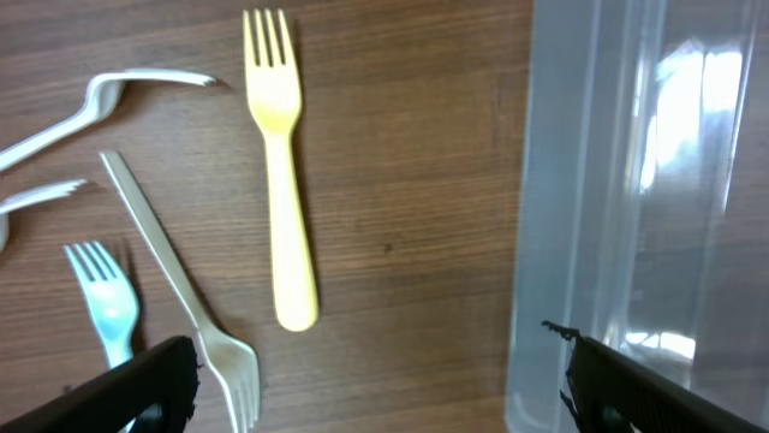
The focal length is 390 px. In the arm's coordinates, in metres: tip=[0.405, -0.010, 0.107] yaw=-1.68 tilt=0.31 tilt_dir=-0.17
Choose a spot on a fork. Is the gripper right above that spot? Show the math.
Fork: pixel (105, 284)
Going straight down, the gripper lands at: (379, 248)
Gap right in the picture ≈ -0.148 m
Gap up in the picture ≈ -0.020 m
Picture right, in the arm's axes = (cos(yaw), sin(yaw)) = (cos(-1.68), sin(-1.68)) = (-0.109, -0.994)
Picture up, in the arm's axes = (-sin(yaw), cos(yaw)) = (0.994, -0.109)
Move = gap right × picture right + gap up × picture up = -0.148 × (-0.109, -0.994) + (-0.020) × (0.994, -0.109) = (-0.004, 0.149) m
Target = tip + move = (0.405, -0.010) + (-0.004, 0.149) = (0.401, 0.139) m
Distance to move = √((-0.004)² + 0.149²) = 0.149 m
Lined up (within 0.02 m)? 0.149 ≥ 0.02, so no
